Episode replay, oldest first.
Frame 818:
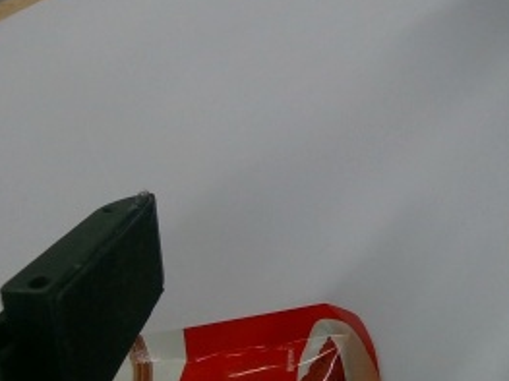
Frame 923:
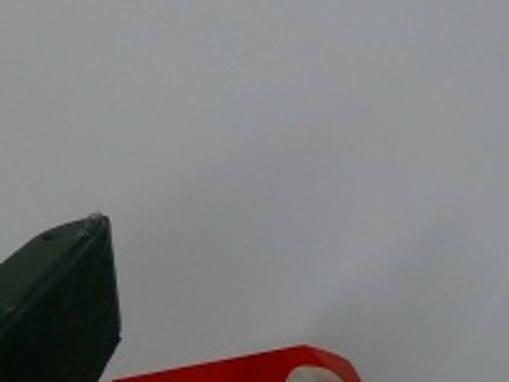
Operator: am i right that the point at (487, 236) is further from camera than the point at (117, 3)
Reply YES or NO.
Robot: NO.
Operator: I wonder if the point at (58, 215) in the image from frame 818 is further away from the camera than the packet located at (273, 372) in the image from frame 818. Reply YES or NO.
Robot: YES.
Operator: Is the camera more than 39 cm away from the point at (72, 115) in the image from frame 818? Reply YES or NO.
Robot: NO.
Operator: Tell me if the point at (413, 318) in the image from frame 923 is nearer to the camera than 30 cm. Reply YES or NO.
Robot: YES.
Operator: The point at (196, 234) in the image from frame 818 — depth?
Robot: Roughly 18.7 cm from the viewpoint.
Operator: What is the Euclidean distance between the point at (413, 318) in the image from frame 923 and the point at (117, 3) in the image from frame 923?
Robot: Roughly 20.5 cm.
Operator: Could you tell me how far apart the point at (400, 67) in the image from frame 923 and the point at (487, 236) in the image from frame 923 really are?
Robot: About 8.0 cm.
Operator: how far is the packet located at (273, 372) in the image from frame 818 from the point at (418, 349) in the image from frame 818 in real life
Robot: I get 5.0 cm.
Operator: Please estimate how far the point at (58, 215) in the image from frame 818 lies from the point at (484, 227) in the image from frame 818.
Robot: Estimated: 19.2 cm.
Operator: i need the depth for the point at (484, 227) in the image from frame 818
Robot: Maybe 15.9 cm.
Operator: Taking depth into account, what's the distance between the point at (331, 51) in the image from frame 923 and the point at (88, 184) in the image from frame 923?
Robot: Around 10.9 cm.
